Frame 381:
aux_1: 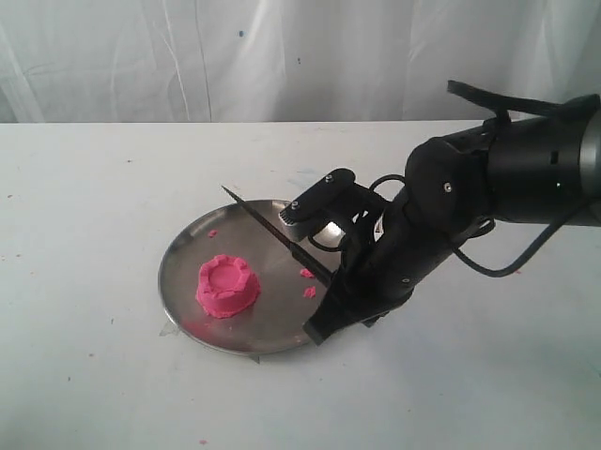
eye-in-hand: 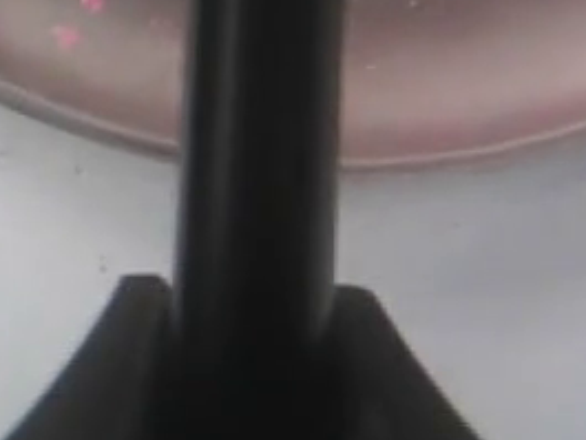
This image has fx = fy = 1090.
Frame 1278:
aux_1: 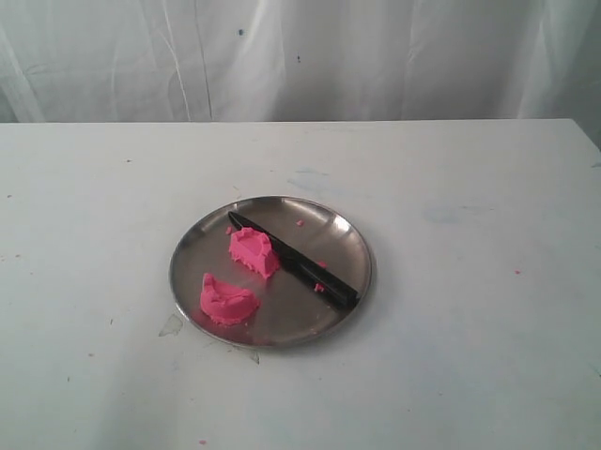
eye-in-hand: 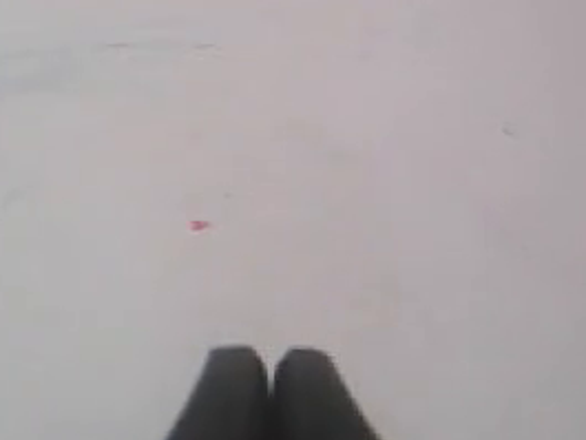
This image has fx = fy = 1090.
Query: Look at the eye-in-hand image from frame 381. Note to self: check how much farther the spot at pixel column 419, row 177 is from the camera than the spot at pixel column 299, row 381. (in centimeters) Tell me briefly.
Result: Around 8.3 centimeters deeper.
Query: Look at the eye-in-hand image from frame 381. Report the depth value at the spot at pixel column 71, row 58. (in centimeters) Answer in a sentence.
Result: The camera is 17.9 centimeters from the spot at pixel column 71, row 58.
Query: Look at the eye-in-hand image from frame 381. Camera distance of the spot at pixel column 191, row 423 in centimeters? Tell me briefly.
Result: 10.7 centimeters from the camera.
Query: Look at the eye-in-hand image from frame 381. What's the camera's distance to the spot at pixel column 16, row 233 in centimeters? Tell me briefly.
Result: 18.7 centimeters.
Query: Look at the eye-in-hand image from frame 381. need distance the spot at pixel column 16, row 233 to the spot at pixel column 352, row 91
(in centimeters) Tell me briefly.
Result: Straight line: 6.3 centimeters.
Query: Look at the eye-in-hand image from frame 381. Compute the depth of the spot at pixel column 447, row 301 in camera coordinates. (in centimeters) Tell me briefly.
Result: 19.4 centimeters, roughly.
